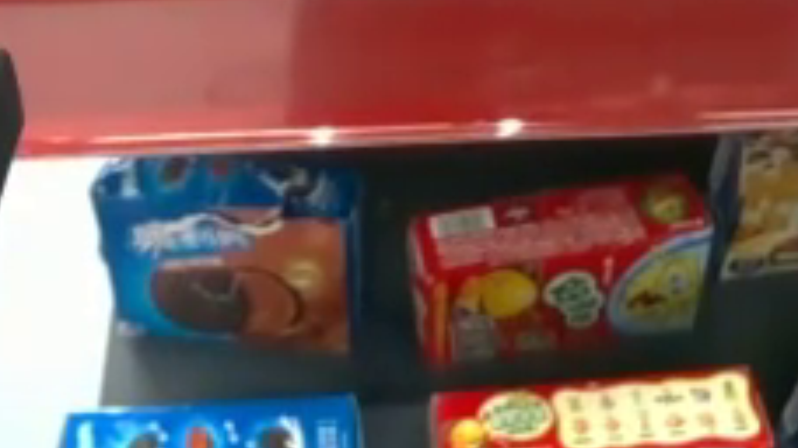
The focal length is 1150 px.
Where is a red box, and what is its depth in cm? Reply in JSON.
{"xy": [558, 271], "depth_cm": 57.6}
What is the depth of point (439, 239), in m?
0.575
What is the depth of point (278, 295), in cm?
61.0
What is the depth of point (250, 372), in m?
0.626
